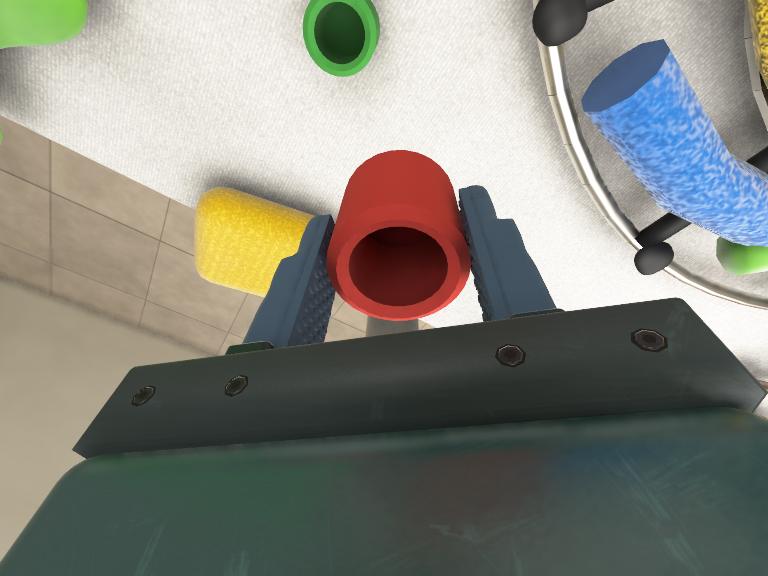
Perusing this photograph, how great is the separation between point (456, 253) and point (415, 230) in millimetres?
49

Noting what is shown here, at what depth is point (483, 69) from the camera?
0.30 meters

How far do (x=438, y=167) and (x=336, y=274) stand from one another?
6.5cm

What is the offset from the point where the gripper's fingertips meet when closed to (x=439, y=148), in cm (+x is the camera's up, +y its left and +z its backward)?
(10.8, -4.8, -19.5)

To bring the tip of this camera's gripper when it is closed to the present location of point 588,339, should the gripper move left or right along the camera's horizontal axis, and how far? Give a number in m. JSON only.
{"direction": "right", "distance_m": 0.027}

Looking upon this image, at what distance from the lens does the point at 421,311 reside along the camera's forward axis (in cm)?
13.8

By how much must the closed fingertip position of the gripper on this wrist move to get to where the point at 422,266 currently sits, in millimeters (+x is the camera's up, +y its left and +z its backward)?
(-19, -11, -4)

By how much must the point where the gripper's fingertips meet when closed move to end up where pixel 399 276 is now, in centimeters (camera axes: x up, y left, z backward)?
(-2.3, -0.1, -0.4)

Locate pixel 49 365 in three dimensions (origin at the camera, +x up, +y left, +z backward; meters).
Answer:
(-0.298, 1.288, -1.365)

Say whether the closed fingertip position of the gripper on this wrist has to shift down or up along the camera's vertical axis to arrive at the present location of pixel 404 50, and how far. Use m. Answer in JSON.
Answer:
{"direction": "up", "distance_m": 0.170}

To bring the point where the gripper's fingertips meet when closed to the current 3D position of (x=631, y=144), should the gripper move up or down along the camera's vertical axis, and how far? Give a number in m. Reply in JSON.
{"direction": "up", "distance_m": 0.075}

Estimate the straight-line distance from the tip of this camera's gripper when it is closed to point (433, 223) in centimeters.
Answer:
3.9

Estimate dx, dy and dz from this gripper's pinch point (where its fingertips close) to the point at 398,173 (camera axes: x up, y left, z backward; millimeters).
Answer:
(14, 0, 19)

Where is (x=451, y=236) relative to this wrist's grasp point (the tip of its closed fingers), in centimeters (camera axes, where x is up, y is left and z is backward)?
(-1.1, -1.6, 3.4)

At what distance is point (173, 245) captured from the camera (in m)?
1.34

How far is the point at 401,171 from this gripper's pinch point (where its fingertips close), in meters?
0.02

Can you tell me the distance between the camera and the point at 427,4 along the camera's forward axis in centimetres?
27.6

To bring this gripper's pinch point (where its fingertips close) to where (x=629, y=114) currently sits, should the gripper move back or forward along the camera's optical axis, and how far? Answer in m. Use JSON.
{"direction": "forward", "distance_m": 0.086}

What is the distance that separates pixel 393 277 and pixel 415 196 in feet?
0.15

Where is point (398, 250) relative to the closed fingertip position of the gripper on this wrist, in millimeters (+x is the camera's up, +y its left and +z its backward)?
(-10, -1, -20)
